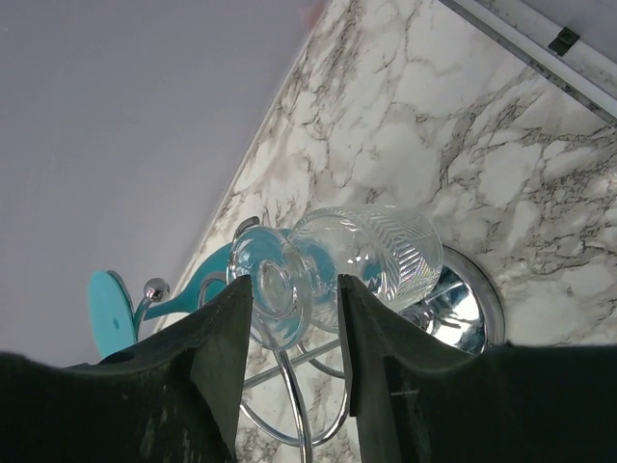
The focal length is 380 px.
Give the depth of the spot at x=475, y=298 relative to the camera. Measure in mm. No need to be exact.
325

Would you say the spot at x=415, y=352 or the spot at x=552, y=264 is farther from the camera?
spot at x=552, y=264

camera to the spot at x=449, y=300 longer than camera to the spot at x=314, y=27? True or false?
false

